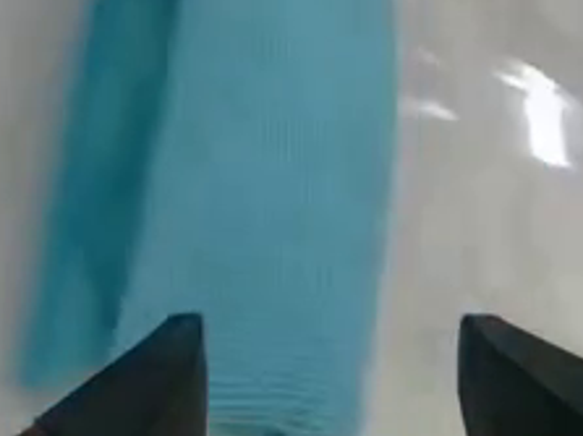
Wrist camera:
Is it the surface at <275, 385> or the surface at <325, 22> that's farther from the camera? surface at <325, 22>
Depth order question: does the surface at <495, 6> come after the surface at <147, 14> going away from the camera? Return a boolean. true
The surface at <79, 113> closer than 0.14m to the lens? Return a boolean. false
